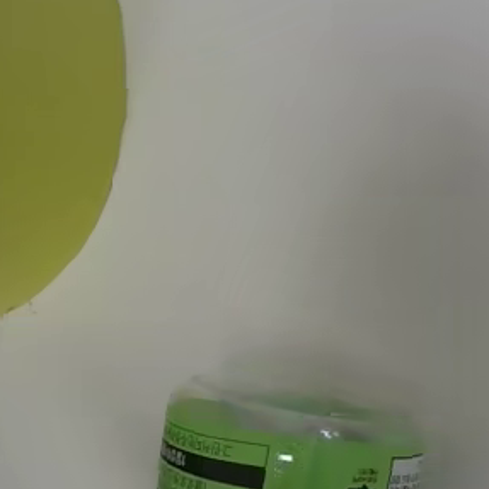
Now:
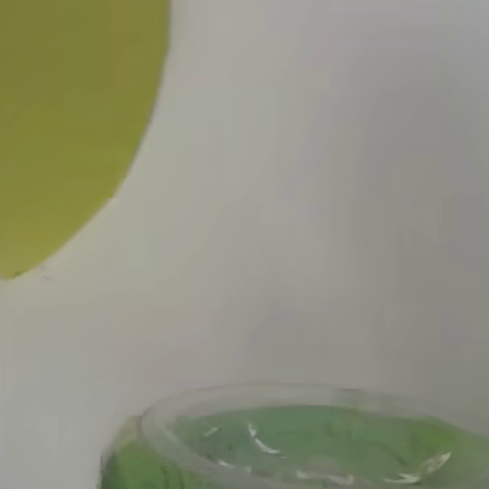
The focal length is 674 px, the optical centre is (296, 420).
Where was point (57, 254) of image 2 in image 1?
[43, 291]
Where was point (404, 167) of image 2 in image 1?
[312, 203]
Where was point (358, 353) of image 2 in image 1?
[284, 360]
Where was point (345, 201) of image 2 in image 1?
[267, 234]
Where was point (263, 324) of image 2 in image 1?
[208, 340]
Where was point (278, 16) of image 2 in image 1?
[209, 85]
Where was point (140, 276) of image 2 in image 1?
[110, 306]
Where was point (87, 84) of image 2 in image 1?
[54, 151]
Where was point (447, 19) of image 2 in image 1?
[338, 81]
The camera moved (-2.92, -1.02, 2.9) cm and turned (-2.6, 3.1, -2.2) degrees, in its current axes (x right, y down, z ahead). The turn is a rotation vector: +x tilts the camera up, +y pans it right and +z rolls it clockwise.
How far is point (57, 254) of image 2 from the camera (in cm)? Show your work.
In image 1: (43, 291)
Lens distortion: small
Without the rotation = (43, 291) rotated by (2.6, -3.1, 2.2) degrees = (4, 245)
Shift in x = 4 - 57 = -53 px
Pixels from centre = 4 - 296 = -292 px
Depth = (focal length * move right - pixels from centre * move ahead) / shift = (674 * (-2.92) - (-292) * 2.9) / (-53) = (-1968.08 - (-846.8)) / (-53) = -1121.28 / (-53) = 21.2 cm
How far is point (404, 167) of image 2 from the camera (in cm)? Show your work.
In image 1: (312, 203)
Lens distortion: small
Without the rotation = (312, 203) rotated by (2.6, -3.1, 2.2) degrees = (285, 169)
Shift in x = 285 - 404 = -119 px
Pixels from centre = 285 - 296 = -11 px
Depth = (focal length * move right - pixels from centre * move ahead) / shift = (674 * (-2.92) - (-11) * 2.9) / (-119) = (-1968.08 - (-31.9)) / (-119) = -1936.18 / (-119) = 16.3 cm
